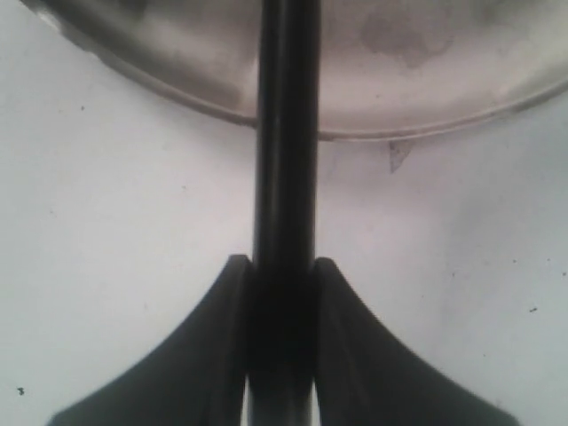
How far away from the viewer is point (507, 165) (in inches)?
6.26

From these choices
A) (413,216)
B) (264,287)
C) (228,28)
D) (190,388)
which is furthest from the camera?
(413,216)

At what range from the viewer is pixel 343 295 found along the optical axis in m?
0.094

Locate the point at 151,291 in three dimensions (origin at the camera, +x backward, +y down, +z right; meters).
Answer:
(-0.162, 0.036, -0.048)

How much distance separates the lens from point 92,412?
59 mm

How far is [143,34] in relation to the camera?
131mm

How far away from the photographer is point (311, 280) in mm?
108

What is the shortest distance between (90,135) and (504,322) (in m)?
0.168

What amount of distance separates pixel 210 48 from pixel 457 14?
0.075 metres

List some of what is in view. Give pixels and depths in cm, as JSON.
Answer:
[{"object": "slim black knife", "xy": [286, 132], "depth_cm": 10.8}]

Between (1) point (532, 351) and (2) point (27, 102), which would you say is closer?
(2) point (27, 102)

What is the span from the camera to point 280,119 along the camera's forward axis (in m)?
0.108

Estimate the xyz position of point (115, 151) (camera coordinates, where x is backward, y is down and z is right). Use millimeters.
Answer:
(-150, -15, -57)

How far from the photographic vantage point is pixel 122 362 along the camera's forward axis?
16.7 centimetres

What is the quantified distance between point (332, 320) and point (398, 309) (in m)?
0.092

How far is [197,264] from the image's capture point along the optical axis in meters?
0.160

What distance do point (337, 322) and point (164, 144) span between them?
9.4 cm

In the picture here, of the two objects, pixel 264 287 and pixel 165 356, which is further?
pixel 264 287
